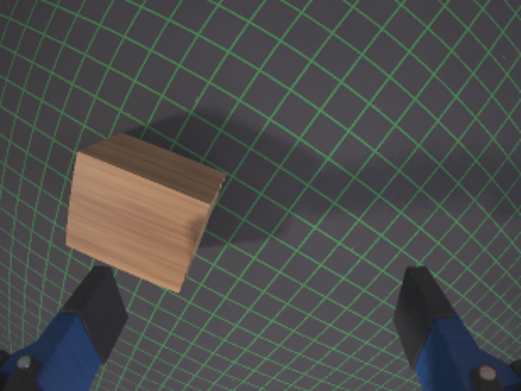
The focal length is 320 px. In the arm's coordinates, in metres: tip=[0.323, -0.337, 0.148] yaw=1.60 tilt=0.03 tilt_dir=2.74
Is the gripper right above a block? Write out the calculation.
Block: pixel (141, 208)
Where the gripper would land: (263, 215)
Gap right in the picture ≈ -0.050 m
Gap up in the picture ≈ 0.023 m
Picture right, in the arm's axes = (cos(yaw), sin(yaw)) = (cos(1.60), sin(1.60)) = (-0.029, 1.000)
Picture up, in the arm's axes = (-sin(yaw), cos(yaw)) = (-1.000, -0.029)
Move = gap right × picture right + gap up × picture up = -0.050 × (-0.029, 1.000) + 0.023 × (-1.000, -0.029) = (-0.022, -0.051) m
Target = tip + move = (0.323, -0.337) + (-0.022, -0.051) = (0.301, -0.388) m
Length of the move = √((-0.022)² + (-0.051)²) = 0.056 m
Lined up (within 0.02 m)? 0.056 ≥ 0.02, so no
